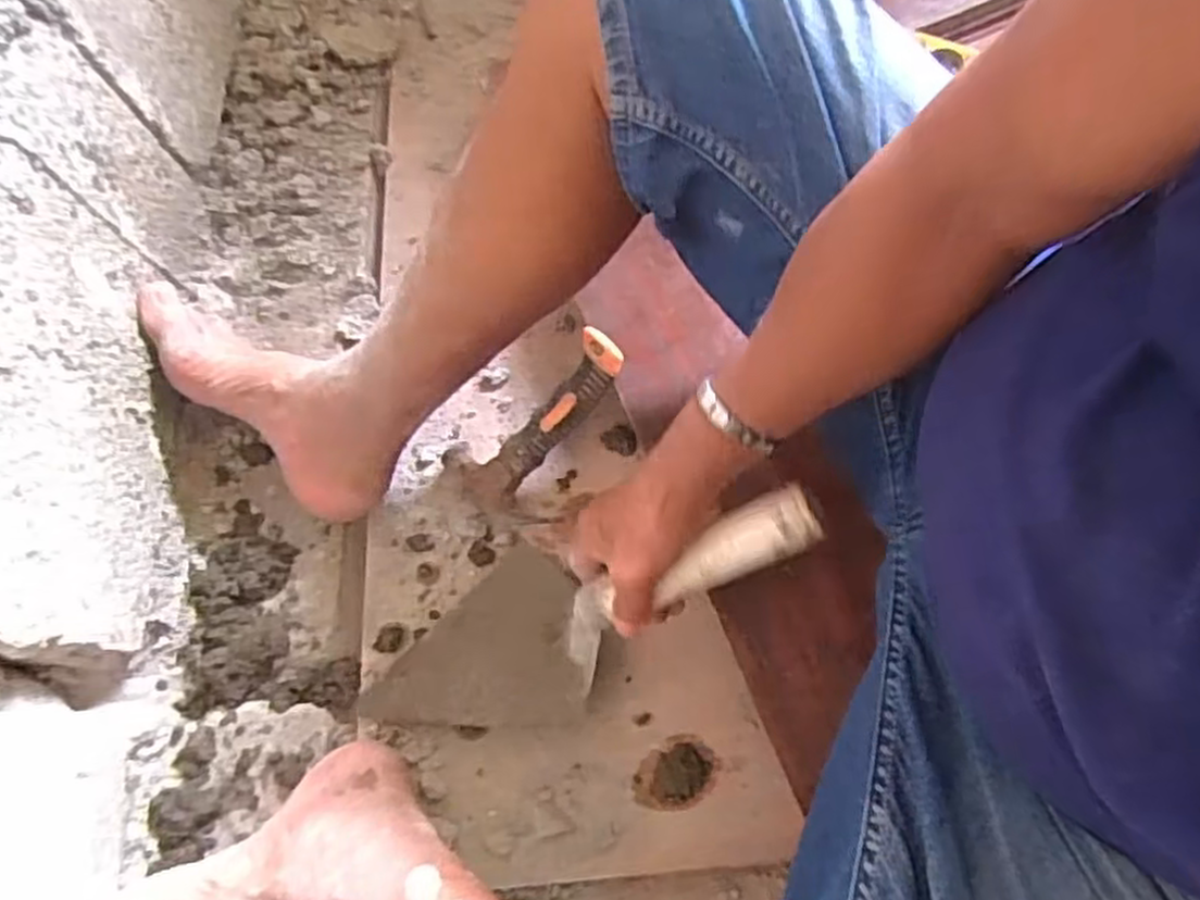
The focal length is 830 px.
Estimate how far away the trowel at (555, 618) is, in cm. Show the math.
Edges: (357, 708), (821, 525)
Physical size ≈ 32.7 cm
Size in pixels = √((821 - 357)² + (708 - 525)²) = 499 px
Depth = focal length × physical size / size in pixels = 830 × 32.7 / 499 = 54.4 cm
